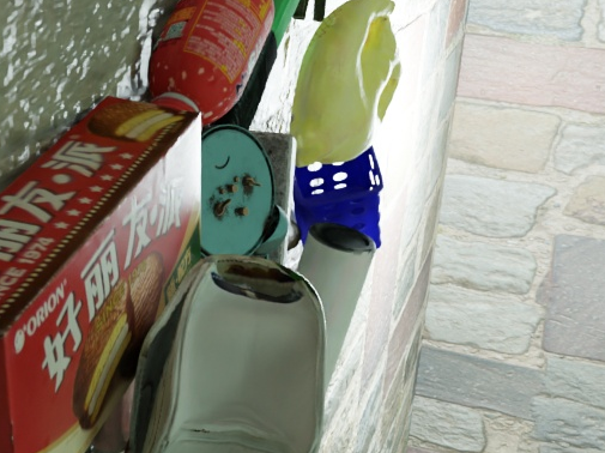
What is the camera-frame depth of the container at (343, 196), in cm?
107.9
